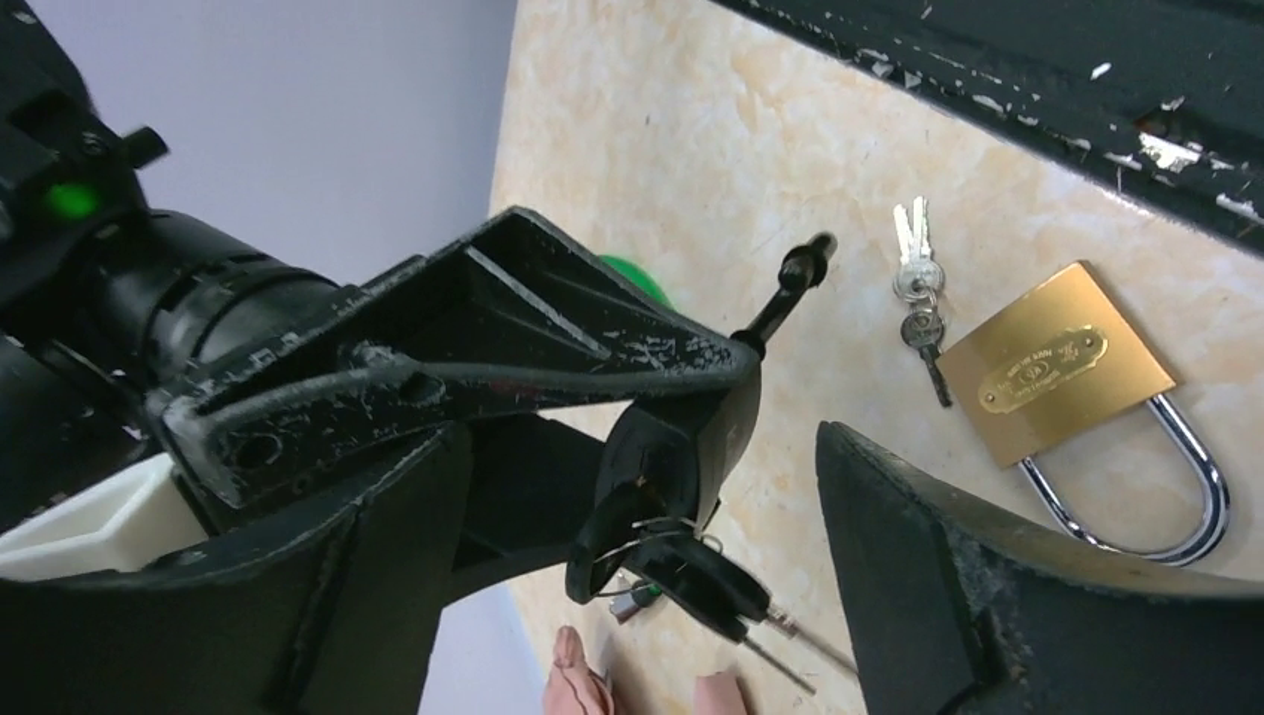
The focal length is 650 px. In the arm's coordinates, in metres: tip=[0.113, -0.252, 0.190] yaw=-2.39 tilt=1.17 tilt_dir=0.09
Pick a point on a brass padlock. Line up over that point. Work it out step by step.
Brass padlock: pixel (1056, 365)
Where the gripper would land: (665, 436)
Error right in the picture ~ 0.003 m
Error up in the picture ~ -0.003 m
Picture right, in the arm's axes = (cos(yaw), sin(yaw)) = (cos(-2.39), sin(-2.39)) = (-0.731, -0.683)
Picture up, in the arm's axes = (-sin(yaw), cos(yaw)) = (0.683, -0.731)
Move = error right * picture right + error up * picture up = 0.003 * (-0.731, -0.683) + (-0.003) * (0.683, -0.731) = (-0.004, 0.000) m
Target = tip + move = (0.113, -0.252) + (-0.004, 0.000) = (0.109, -0.252) m
Length of the move = sqrt((-0.004)**2 + 0.000**2) = 0.004 m
Lined up before moving (within 0.02 m)? 0.004 < 0.02, so yes
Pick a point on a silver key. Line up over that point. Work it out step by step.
Silver key: pixel (918, 276)
Where the gripper would land: (665, 436)
Error right in the picture ~ -0.067 m (measured parallel to the ground, though from here the point appears right of the landing spot)
Error up in the picture ~ 0.019 m
Picture right, in the arm's axes = (cos(yaw), sin(yaw)) = (cos(-2.39), sin(-2.39)) = (-0.731, -0.683)
Picture up, in the arm's axes = (-sin(yaw), cos(yaw)) = (0.683, -0.731)
Move = error right * picture right + error up * picture up = -0.067 * (-0.731, -0.683) + 0.019 * (0.683, -0.731) = (0.062, 0.032) m
Target = tip + move = (0.113, -0.252) + (0.062, 0.032) = (0.175, -0.220) m
Length of the move = sqrt(0.062**2 + 0.032**2) = 0.070 m
Lined up before moving (within 0.02 m)? 0.070 >= 0.02, so no
